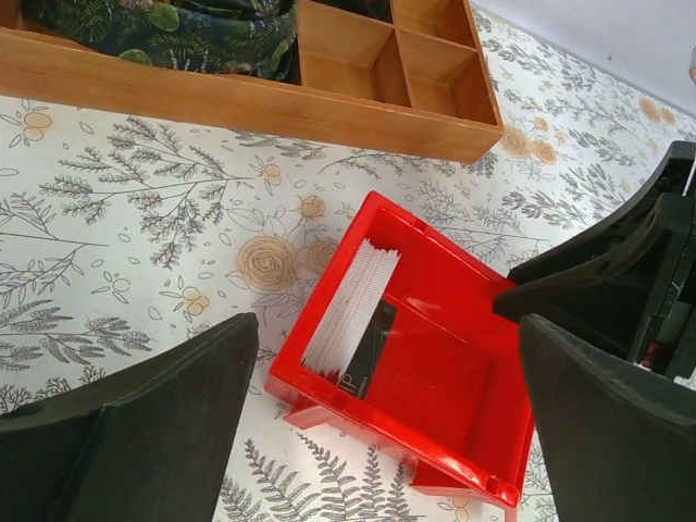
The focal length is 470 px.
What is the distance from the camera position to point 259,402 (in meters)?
0.277

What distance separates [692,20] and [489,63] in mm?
287

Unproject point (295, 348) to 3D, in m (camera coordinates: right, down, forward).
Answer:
(-0.023, 0.040, 0.214)

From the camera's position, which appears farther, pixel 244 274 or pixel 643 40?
pixel 643 40

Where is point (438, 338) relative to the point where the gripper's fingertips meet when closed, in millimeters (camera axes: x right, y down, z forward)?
(53, 36, 186)

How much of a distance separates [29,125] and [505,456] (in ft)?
1.136

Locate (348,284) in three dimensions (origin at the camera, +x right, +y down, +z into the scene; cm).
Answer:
(0.1, 1.3, 26.4)

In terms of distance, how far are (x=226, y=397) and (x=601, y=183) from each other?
0.493 metres

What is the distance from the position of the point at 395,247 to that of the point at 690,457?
0.229 metres

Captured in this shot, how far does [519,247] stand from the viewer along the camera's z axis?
40.4cm

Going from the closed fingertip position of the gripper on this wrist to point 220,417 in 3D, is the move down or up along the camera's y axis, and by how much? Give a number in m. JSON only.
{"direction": "down", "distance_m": 0.019}

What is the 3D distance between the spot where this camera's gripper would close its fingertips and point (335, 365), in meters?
0.102

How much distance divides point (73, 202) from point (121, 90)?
7.4cm

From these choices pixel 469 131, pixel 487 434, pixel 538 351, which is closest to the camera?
pixel 538 351

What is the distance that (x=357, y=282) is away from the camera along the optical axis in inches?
10.48

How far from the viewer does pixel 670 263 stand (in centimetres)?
17.6

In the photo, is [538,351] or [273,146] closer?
[538,351]

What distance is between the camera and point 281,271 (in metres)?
0.315

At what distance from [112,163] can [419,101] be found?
0.256m

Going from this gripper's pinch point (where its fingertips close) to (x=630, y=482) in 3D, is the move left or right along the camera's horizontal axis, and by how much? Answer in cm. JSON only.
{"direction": "right", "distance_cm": 3.6}

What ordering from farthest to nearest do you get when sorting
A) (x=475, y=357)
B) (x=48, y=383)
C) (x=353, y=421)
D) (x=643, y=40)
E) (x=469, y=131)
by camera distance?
(x=643, y=40)
(x=469, y=131)
(x=475, y=357)
(x=48, y=383)
(x=353, y=421)

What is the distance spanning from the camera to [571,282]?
223 mm

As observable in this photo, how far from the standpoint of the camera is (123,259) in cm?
28.3

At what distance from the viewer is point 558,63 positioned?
0.549 m

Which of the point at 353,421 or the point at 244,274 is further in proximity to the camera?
the point at 244,274

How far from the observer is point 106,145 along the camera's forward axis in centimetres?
30.5

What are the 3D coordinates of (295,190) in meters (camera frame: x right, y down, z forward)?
(-0.037, -0.050, 0.342)
